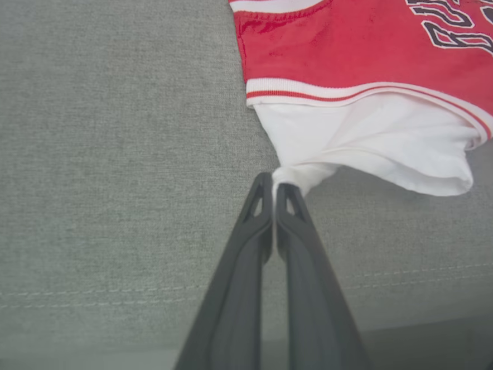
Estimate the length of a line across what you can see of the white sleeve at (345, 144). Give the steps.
Physical span ≈ 12.1 cm
Edge pixels: (272, 144), (470, 145)
Apparent span = √((470 - 272)² + (145 - 144)²) = 198 px
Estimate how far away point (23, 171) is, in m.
0.143
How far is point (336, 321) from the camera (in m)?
0.056
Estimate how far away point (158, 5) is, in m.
0.199
